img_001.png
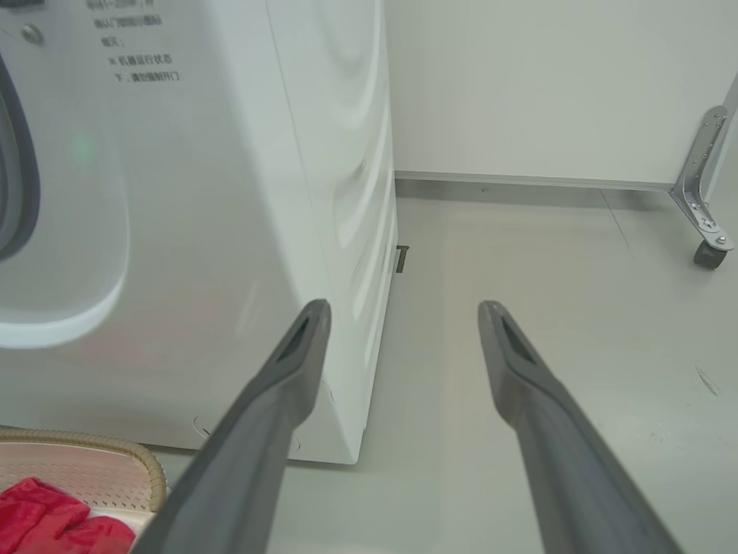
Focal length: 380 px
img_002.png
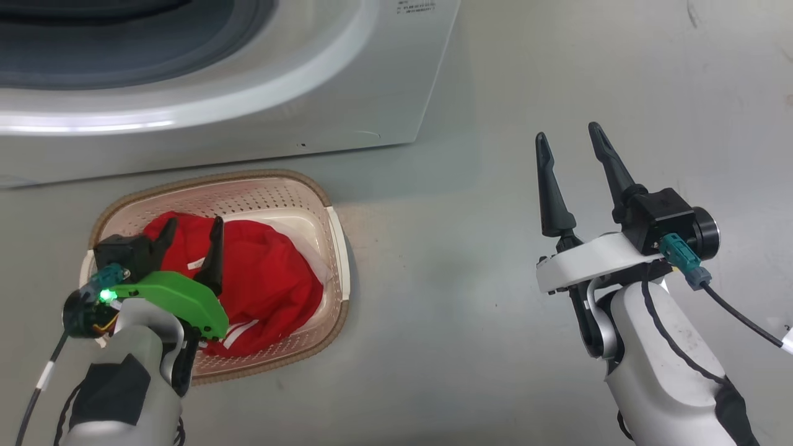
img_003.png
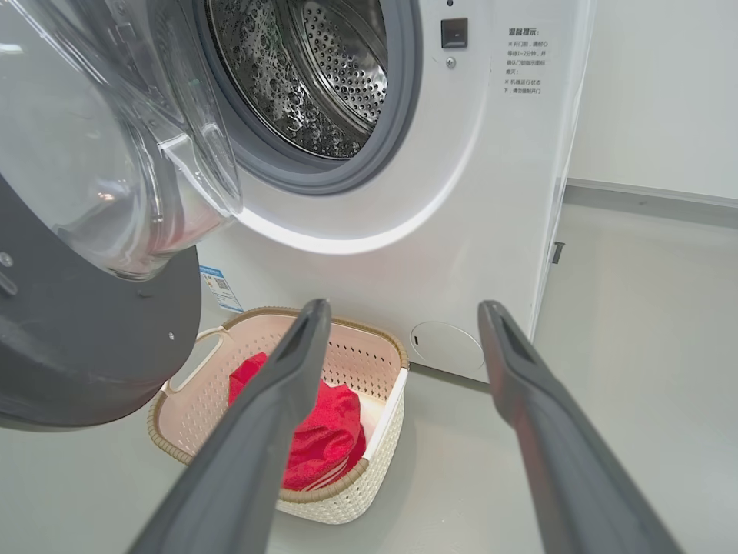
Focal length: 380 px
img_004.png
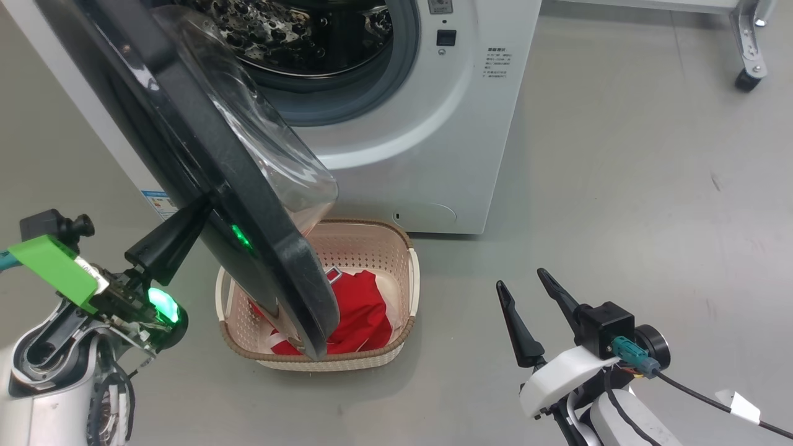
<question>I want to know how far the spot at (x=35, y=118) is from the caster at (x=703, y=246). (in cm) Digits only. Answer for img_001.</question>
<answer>84.5</answer>
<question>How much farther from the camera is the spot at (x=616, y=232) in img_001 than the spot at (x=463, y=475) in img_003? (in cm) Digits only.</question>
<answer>24.8</answer>
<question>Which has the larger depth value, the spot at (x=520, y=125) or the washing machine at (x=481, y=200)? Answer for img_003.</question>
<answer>washing machine at (x=481, y=200)</answer>
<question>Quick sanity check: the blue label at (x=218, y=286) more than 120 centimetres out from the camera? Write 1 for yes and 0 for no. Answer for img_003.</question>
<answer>0</answer>
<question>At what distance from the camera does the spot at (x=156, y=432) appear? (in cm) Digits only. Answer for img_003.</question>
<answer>40.6</answer>
